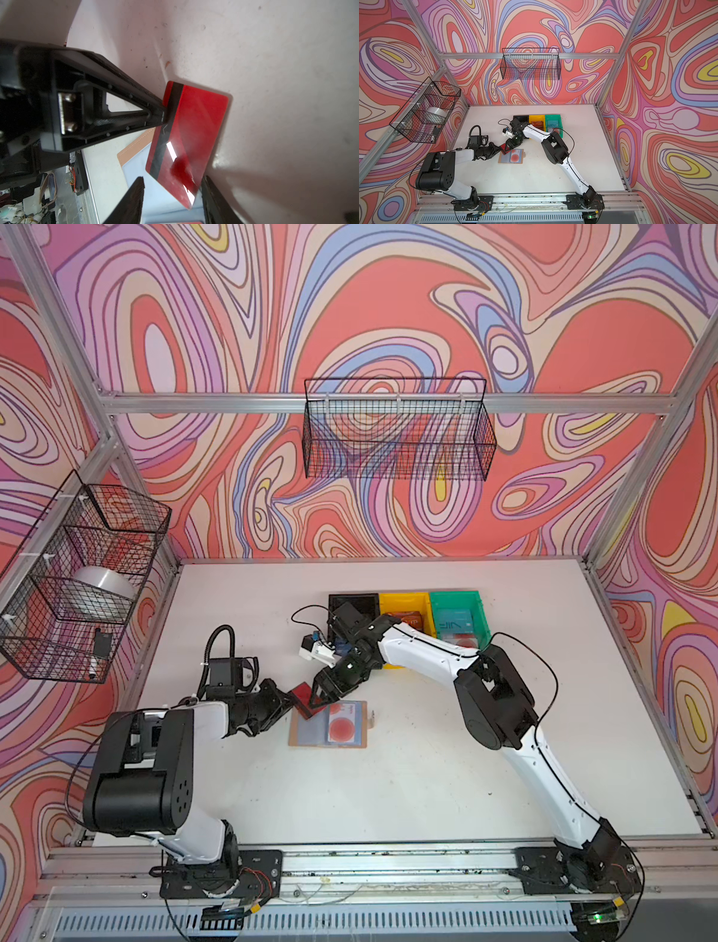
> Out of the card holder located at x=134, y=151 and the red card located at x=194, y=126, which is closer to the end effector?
red card
